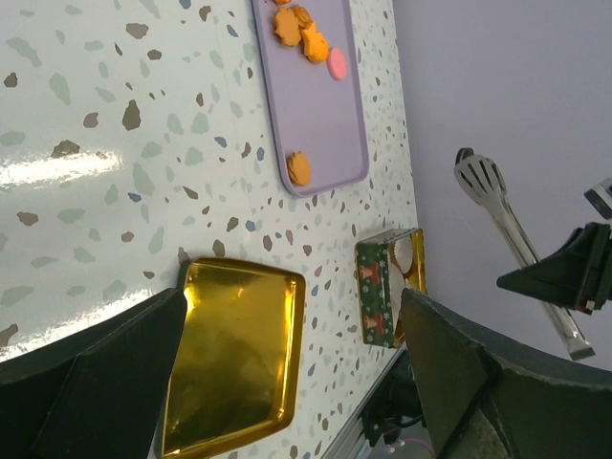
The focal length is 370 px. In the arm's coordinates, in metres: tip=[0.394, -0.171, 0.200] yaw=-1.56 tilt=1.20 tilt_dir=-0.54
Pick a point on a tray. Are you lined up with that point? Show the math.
Tray: pixel (316, 109)
Where the gripper would land, going straight down: (81, 279)
Offset right in the image ≈ 0.278 m
Offset up in the image ≈ 0.217 m
Image right, in the arm's axes = (cos(yaw), sin(yaw)) = (cos(-1.56), sin(-1.56)) = (0.011, -1.000)
Image up, in the arm's axes = (-sin(yaw), cos(yaw)) = (1.000, 0.011)
Move = offset right × image right + offset up × image up = 0.278 × (0.011, -1.000) + 0.217 × (1.000, 0.011) = (0.220, -0.276) m
New position = tip + move = (0.394, -0.171) + (0.220, -0.276) = (0.614, -0.447) m
Distance to move = √(0.220² + (-0.276)²) = 0.353 m
Lined up (within 0.02 m)? 0.353 ≥ 0.02, so no
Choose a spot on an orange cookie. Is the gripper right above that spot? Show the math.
Orange cookie: pixel (300, 172)
Where the gripper would land, going straight down: (81, 279)
Offset right in the image ≈ 0.228 m
Offset up in the image ≈ 0.119 m
Image right, in the arm's axes = (cos(yaw), sin(yaw)) = (cos(-1.56), sin(-1.56)) = (0.011, -1.000)
Image up, in the arm's axes = (-sin(yaw), cos(yaw)) = (1.000, 0.011)
Move = offset right × image right + offset up × image up = 0.228 × (0.011, -1.000) + 0.119 × (1.000, 0.011) = (0.122, -0.227) m
New position = tip + move = (0.394, -0.171) + (0.122, -0.227) = (0.516, -0.398) m
Distance to move = √(0.122² + (-0.227)²) = 0.258 m
Lined up (within 0.02 m)? 0.258 ≥ 0.02, so no
